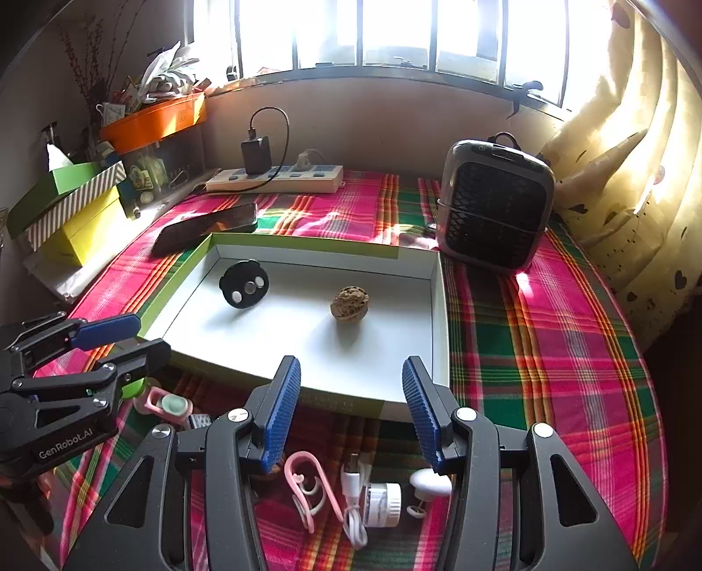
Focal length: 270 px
In this picture, how far from the camera is the small heater? Answer: Close to 21.9 cm.
Given the walnut and the pink clip at pixel (296,480), return the one farther from the camera. Answer: The walnut, by depth.
Determine whether the walnut is narrower than 1.8 cm. Return a boolean. Answer: False
